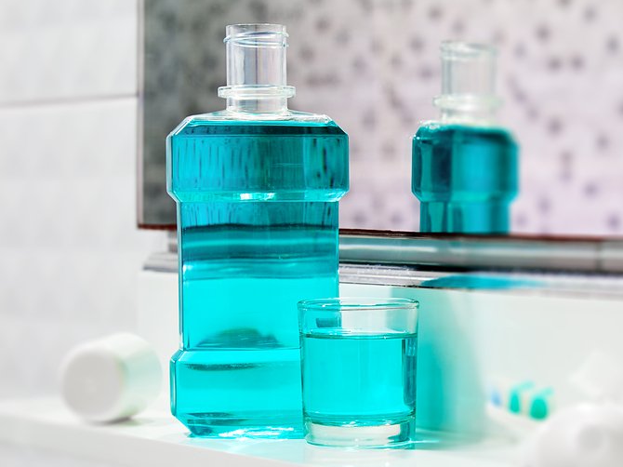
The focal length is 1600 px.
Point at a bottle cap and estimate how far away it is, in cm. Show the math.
Location: (111, 378)
Endpoints: (61, 393), (158, 362)
Size in the image = √((158 - 61)² + (393 - 362)²) = 102 px
Physical size ≈ 4.8 cm
Depth = focal length · physical size / size in the image = 1600 · 4.8 / 102 = 75.3 cm
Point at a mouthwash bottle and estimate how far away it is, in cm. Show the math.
Location: (250, 242)
Endpoints: (236, 434), (270, 24)
Size in the image = √((270 - 236)² + (434 - 24)²) = 411 px
Physical size ≈ 18.9 cm
Depth = focal length · physical size / size in the image = 1600 · 18.9 / 411 = 73.6 cm
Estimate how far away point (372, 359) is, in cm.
68.9
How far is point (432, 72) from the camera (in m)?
0.74
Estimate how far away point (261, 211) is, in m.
0.74
